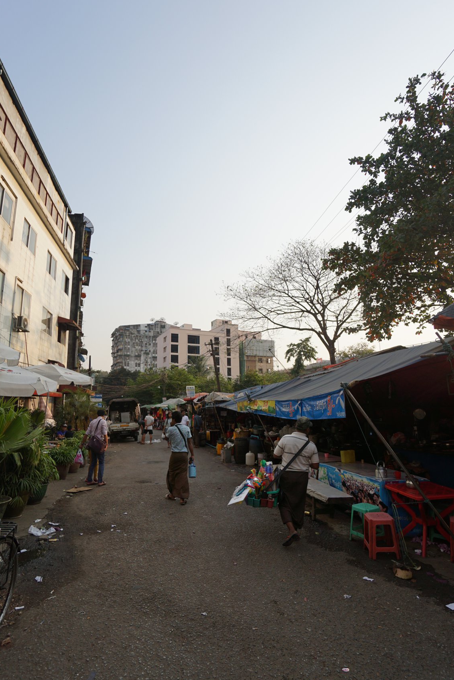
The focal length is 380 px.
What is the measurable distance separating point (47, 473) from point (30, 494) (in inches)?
18.5

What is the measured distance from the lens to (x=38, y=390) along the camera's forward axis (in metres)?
8.37

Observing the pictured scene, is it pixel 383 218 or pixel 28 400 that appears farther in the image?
pixel 28 400

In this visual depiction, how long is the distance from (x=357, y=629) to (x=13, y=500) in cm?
576

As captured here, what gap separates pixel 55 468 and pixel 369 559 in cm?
659

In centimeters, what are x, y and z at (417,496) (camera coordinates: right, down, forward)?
(261, 215, 528)

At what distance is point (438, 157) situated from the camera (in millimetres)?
10549

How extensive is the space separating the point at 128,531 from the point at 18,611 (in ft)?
8.53

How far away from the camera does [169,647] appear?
3157mm

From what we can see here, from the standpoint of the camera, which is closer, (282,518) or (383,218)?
(282,518)

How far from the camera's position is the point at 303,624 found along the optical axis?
3.55m

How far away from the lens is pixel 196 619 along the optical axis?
3597 mm

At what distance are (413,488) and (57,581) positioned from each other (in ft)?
15.9

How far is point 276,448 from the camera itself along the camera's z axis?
6052 mm

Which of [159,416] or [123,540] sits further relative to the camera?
[159,416]

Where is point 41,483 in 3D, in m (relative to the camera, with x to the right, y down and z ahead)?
(-3.81, 2.95, 7.66)

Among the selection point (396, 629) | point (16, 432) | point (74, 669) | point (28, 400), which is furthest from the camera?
point (28, 400)

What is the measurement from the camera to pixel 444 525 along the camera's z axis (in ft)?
15.5

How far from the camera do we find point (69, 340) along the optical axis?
30794 mm

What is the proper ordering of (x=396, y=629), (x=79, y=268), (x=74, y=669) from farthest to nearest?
(x=79, y=268)
(x=396, y=629)
(x=74, y=669)

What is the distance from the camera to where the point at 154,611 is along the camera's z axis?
3744 millimetres

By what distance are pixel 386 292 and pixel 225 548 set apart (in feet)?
30.5

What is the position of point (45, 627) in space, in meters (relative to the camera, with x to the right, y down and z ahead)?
(-1.68, 2.66, 3.42)
